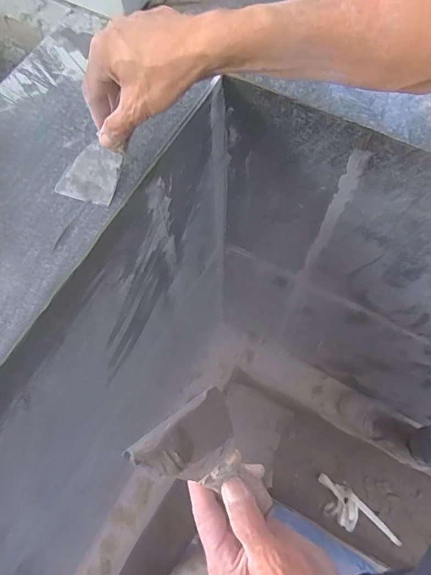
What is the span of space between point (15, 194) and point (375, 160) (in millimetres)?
412

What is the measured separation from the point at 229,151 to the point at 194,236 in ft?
0.528

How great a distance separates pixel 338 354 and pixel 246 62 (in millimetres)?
952

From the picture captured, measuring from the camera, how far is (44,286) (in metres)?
0.421

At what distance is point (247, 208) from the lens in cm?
74.9

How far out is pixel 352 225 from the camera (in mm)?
654

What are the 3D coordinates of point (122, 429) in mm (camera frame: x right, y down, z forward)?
(-254, 389, 1197)

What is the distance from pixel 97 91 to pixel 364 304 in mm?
637

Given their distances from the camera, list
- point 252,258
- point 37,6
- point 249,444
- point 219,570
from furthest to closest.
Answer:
point 249,444, point 252,258, point 37,6, point 219,570

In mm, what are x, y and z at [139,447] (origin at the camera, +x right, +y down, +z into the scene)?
(-48, 103, 280)

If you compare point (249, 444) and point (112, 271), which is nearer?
point (112, 271)

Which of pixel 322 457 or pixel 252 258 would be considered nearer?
pixel 252 258

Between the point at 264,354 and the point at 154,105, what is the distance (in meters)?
1.089

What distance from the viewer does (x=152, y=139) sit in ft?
1.595

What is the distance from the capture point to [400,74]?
1.050 ft

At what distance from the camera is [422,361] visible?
930mm

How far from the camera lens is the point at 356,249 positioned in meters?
0.698

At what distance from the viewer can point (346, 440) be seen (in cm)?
148.7

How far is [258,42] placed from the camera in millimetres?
321

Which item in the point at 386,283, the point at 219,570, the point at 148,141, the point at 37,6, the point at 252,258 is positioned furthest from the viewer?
the point at 252,258

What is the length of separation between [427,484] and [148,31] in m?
1.579

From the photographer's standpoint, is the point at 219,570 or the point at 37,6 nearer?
the point at 219,570

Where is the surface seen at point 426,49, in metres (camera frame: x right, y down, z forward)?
(0.144, -0.162, 0.298)
